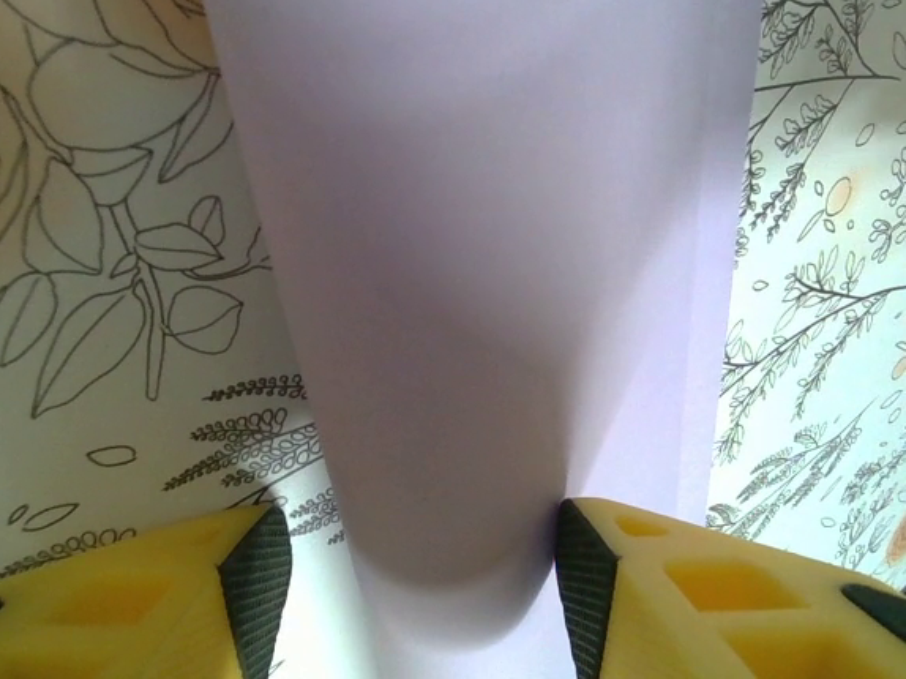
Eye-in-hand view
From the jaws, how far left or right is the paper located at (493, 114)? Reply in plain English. About 1.0 cm to the right.
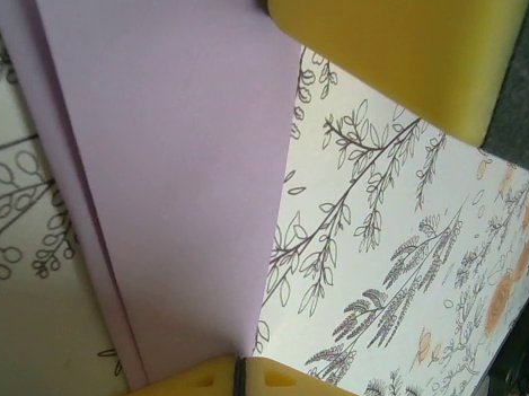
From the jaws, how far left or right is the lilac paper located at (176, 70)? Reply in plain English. About 1.0 cm to the left.
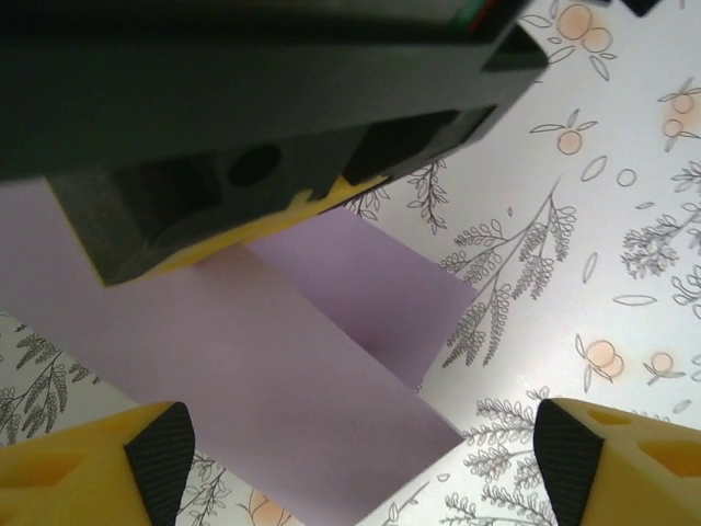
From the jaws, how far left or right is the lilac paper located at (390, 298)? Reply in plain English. About 1.1 cm to the right.
